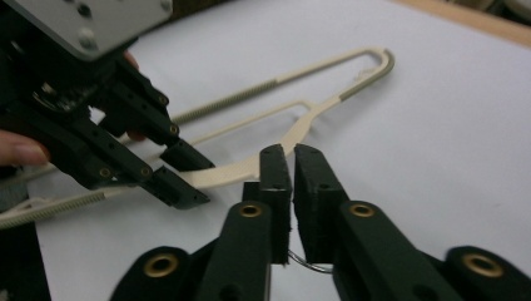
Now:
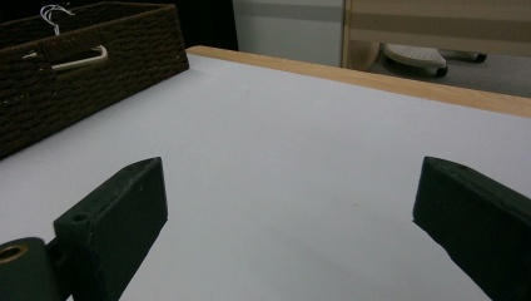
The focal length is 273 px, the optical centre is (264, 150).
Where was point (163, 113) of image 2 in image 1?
[254, 34]
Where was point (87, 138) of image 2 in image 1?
[171, 48]
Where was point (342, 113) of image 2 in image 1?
[485, 77]
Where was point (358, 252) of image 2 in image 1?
hidden
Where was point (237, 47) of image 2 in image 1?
out of view
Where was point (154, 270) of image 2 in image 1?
hidden
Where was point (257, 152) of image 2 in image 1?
[368, 106]
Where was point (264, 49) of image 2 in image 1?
out of view
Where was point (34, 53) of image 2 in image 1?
out of view
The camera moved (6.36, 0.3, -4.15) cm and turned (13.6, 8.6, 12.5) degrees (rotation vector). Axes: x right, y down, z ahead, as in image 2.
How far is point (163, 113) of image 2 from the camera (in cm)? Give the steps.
Match in image 1: (254, 34)
Lens distortion: small
With the camera's turn undone = (254, 34) rotated by (-13.6, -8.6, -12.5) degrees = (197, 112)
Parallax in x = 197 - 163 = 34 px
Pixels from centre = 197 - 264 = -67 px
Depth = (focal length * move right - pixels from centre * move ahead) / parallax = (273 * 6.36 - (-67) * (-4.15)) / 34 = (1736.28 - 278.05) / 34 = 1458.23 / 34 = 42.9 cm
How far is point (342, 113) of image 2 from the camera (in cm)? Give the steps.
Match in image 1: (485, 77)
Lens distortion: small
With the camera's turn undone = (485, 77) rotated by (-13.6, -8.6, -12.5) degrees = (405, 111)
Parallax in x = 405 - 342 = 63 px
Pixels from centre = 405 - 264 = 141 px
Depth = (focal length * move right - pixels from centre * move ahead) / parallax = (273 * 6.36 - 141 * (-4.15)) / 63 = (1736.28 - (-585.15)) / 63 = 2321.43 / 63 = 36.8 cm
